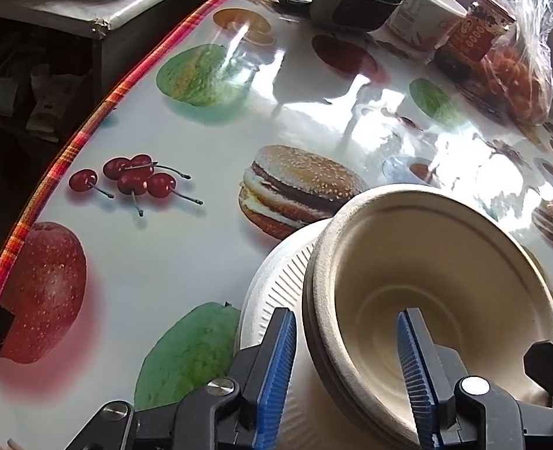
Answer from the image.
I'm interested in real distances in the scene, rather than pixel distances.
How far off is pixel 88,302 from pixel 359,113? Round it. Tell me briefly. About 11 in.
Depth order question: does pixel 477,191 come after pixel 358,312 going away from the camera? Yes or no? yes
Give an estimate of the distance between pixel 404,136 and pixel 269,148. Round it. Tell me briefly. Straight line: 6 in.
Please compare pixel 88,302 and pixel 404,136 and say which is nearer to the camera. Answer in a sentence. Pixel 88,302 sits closer.
